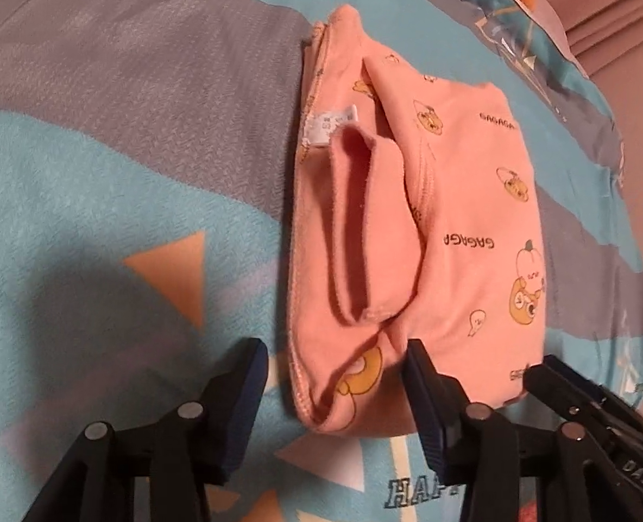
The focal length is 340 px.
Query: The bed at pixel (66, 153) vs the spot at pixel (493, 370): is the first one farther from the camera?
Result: nope
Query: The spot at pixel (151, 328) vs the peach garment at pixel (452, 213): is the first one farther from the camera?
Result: nope
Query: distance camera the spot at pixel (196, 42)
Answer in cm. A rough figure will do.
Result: approximately 15 cm
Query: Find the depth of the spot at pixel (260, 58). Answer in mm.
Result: approximately 166 mm
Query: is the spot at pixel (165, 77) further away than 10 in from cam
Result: nope
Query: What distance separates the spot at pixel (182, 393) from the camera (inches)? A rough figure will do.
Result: approximately 4 in
